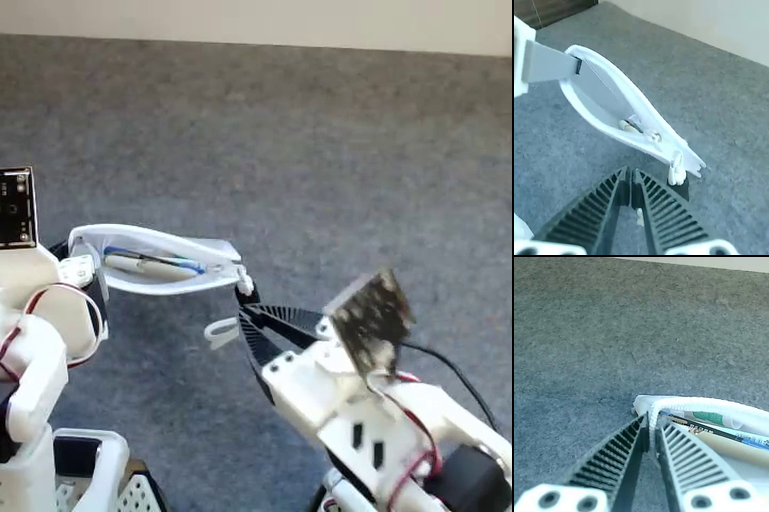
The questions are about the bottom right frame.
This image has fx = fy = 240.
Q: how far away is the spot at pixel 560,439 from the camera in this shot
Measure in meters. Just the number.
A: 0.30
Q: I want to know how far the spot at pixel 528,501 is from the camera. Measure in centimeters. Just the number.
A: 7
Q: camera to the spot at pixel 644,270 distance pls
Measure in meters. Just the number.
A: 0.45
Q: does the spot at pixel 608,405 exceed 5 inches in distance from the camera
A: yep
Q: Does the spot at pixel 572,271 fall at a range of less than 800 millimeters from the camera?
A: yep
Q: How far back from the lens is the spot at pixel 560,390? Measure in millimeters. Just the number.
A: 335
